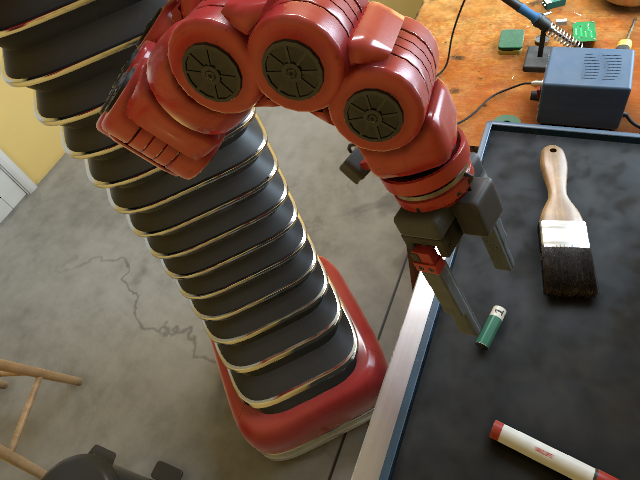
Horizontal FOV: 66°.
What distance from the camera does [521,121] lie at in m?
0.968

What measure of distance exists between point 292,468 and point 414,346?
39.83 inches

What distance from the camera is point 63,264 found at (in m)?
2.094

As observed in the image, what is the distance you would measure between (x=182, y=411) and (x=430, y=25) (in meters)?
1.349

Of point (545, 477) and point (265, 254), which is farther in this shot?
point (265, 254)

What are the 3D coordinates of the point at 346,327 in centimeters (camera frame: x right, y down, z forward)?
(7.1, 23.3, 131.1)

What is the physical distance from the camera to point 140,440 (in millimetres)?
1556

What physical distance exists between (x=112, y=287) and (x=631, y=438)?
6.157 ft

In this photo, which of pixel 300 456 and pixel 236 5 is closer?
pixel 236 5

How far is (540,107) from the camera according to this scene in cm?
91.9

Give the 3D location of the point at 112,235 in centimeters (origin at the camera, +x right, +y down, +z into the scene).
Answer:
(-89.9, -2.0, 213.3)

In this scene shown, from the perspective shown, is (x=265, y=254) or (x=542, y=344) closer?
(x=542, y=344)

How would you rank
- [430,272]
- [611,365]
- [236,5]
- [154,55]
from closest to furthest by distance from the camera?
1. [236,5]
2. [154,55]
3. [430,272]
4. [611,365]

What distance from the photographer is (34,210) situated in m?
2.350

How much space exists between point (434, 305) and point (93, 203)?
2116 mm

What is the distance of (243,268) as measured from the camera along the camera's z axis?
3.713 feet

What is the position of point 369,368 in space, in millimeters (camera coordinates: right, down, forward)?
(130, 337, 1293)

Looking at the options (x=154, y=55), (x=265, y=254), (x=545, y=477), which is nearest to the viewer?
(x=154, y=55)

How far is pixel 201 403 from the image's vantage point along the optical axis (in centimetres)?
158.5

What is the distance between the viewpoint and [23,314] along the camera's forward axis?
6.481ft

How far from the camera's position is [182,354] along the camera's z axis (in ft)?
5.602

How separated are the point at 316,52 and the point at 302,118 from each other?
2085 mm

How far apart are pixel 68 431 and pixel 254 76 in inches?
66.93
